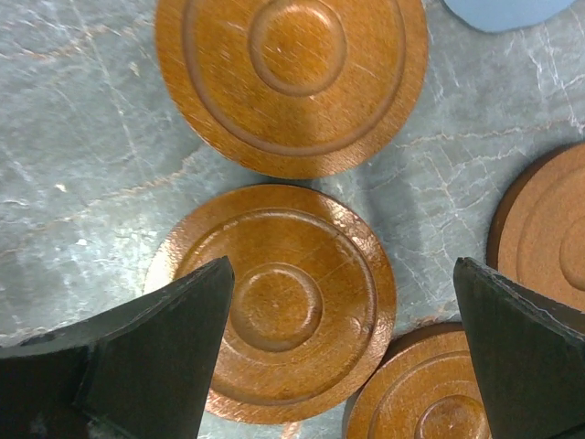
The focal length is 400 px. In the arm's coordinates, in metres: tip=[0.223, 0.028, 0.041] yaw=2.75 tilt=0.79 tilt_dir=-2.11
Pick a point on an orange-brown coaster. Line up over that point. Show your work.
Orange-brown coaster: at (314, 294)
Where the gripper would land: (334, 252)
Offset right in the picture: about -0.008 m
Offset up in the picture: about -0.021 m
Picture right, in the arm's axes = (cos(yaw), sin(yaw)) = (cos(2.75), sin(2.75)) = (-0.924, 0.382)
Picture up, in the arm's axes = (-sin(yaw), cos(yaw)) = (-0.382, -0.924)
Move = offset right * picture right + offset up * picture up = -0.008 * (-0.924, 0.382) + (-0.021) * (-0.382, -0.924) = (0.015, 0.016) m
New position = tip + move = (0.223, 0.028) + (0.015, 0.016) = (0.238, 0.044) m
Distance to move = sqrt(0.015^2 + 0.016^2) = 0.022 m
Already lined up (within 0.02 m)? 0.022 >= 0.02, so no
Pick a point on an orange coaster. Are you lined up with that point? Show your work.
Orange coaster: at (292, 73)
Where the gripper would land: (334, 252)
Offset right in the picture: about -0.017 m
Offset up in the picture: about 0.075 m
Picture right, in the arm's axes = (cos(yaw), sin(yaw)) = (cos(2.75), sin(2.75)) = (-0.924, 0.382)
Picture up, in the arm's axes = (-sin(yaw), cos(yaw)) = (-0.382, -0.924)
Move = offset right * picture right + offset up * picture up = -0.017 * (-0.924, 0.382) + 0.075 * (-0.382, -0.924) = (-0.013, -0.076) m
New position = tip + move = (0.223, 0.028) + (-0.013, -0.076) = (0.210, -0.048) m
Distance to move = sqrt((-0.013)^2 + (-0.076)^2) = 0.077 m
Lined up (within 0.02 m)? 0.077 >= 0.02, so no
